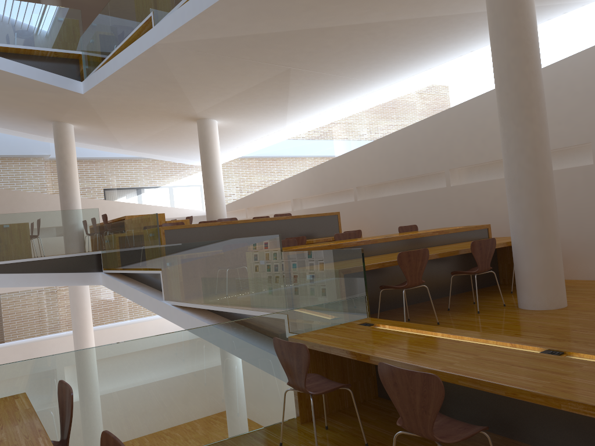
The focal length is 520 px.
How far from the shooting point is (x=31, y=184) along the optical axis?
42.2ft

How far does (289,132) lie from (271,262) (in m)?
6.99

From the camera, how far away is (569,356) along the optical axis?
8.42ft

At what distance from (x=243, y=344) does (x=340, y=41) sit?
4.69 m

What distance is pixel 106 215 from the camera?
9709 mm

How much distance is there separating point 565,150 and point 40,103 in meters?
9.22

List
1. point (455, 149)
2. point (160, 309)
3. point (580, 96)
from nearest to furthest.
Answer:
point (580, 96) → point (160, 309) → point (455, 149)

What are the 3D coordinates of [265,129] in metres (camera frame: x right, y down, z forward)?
(-0.73, -2.11, 11.64)

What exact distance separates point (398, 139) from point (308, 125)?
283 cm

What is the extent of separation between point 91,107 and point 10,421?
8672 mm

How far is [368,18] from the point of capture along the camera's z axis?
6123 millimetres

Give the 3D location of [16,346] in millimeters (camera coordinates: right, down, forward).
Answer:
(-6670, 2945, 12234)

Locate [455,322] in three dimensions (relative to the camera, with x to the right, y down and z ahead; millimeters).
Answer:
(1422, 890, 4627)

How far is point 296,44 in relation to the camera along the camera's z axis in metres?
6.83

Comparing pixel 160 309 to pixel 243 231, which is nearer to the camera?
pixel 160 309

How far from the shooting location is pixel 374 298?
5472 millimetres

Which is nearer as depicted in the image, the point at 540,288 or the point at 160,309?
the point at 540,288

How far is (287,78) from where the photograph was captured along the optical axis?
26.8ft

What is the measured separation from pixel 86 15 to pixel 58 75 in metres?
4.65

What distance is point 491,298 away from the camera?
567 centimetres

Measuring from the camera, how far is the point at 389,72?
8.08 m

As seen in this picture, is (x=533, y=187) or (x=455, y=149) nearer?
(x=533, y=187)

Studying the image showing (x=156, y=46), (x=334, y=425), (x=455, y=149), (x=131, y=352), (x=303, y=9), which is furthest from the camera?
(x=455, y=149)
